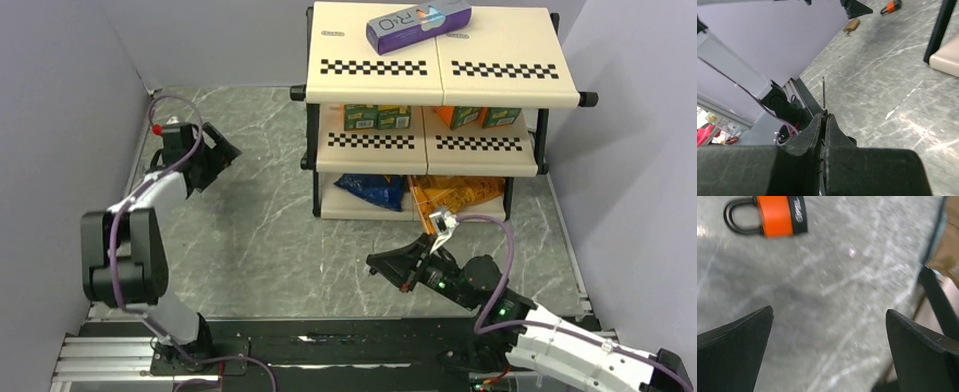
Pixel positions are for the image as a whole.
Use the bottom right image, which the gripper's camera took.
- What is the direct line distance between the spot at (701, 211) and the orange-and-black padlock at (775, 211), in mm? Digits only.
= 60
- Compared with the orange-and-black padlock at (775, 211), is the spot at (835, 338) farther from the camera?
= yep
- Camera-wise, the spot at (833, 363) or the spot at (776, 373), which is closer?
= spot at (776, 373)
